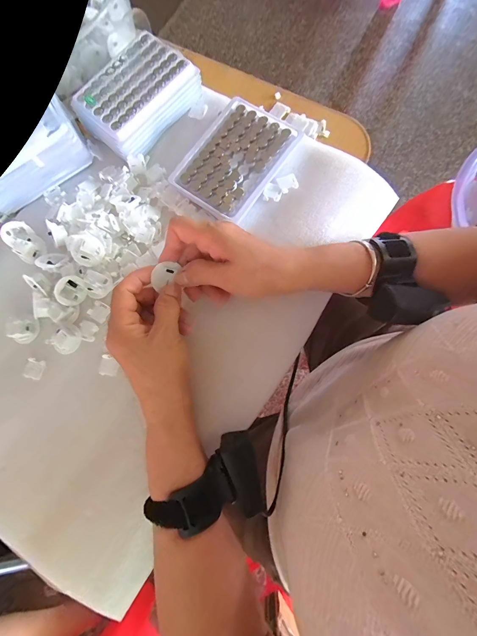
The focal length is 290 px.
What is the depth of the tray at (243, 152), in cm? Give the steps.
Opposite edges: (268, 114), (200, 206)
True span ≈ 12.8 cm
Apparent span = √((268 - 200)² + (206 - 114)²) = 114 px
Depth = focal length · true span / apparent span = 290 · 12.8 / 114 = 32.6 cm
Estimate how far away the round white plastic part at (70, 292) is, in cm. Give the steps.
Opposite edges: (53, 291), (88, 291)
True span ≈ 3.8 cm
Apparent span = 88 - 53 = 35 px
Depth = focal length · true span / apparent span = 290 · 3.8 / 35 = 31.5 cm
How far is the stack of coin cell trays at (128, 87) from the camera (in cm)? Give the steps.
Opposite edges: (180, 53), (96, 138)
True span ≈ 14.1 cm
Apparent span = √((180 - 96)² + (138 - 53)²) = 120 px
Depth = focal length · true span / apparent span = 290 · 14.1 / 120 = 34.1 cm
